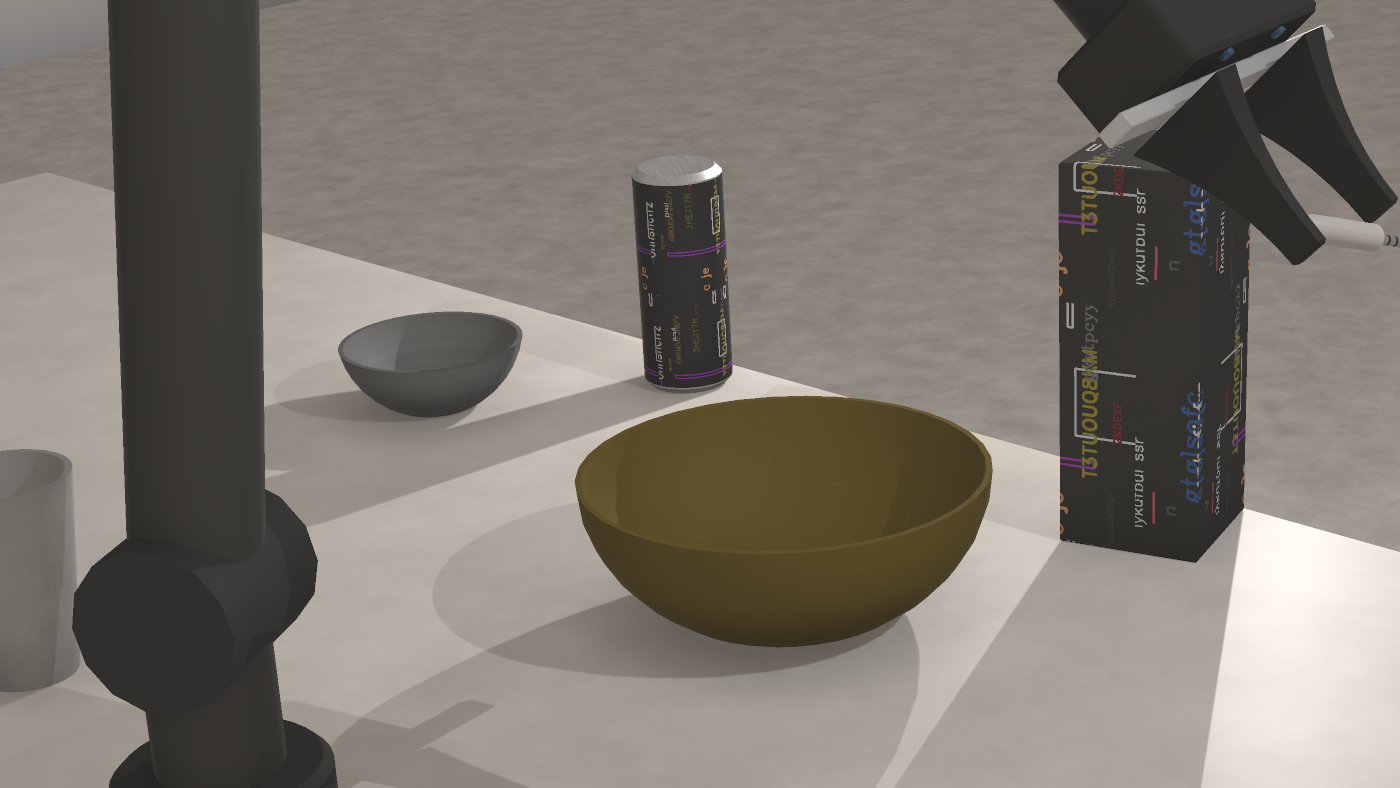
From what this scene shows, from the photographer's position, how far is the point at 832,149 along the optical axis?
489.3 cm

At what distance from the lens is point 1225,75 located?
2.569ft

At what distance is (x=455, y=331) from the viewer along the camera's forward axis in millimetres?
1532

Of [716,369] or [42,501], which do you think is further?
[716,369]

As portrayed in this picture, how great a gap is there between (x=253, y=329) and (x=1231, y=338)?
518 mm

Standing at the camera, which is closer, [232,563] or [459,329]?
[232,563]

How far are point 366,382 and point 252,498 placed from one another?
0.497 metres

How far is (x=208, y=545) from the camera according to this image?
37.43 inches

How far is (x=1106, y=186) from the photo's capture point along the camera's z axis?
3.880 feet

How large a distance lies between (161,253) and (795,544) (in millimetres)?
441

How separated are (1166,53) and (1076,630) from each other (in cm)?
44.0

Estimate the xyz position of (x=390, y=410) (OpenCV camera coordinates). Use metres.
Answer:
(-0.184, 0.010, 1.490)

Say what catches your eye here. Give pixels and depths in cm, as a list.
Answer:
- can [682, 273]: 146.0 cm
- box [1149, 355]: 120.0 cm

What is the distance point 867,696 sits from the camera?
1112mm

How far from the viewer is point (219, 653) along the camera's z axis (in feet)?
3.105

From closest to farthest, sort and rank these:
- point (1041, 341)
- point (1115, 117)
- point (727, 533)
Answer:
point (1115, 117) → point (727, 533) → point (1041, 341)

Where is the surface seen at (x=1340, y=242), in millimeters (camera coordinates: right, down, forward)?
(205, -48, 800)

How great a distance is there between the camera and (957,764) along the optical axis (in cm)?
105.0
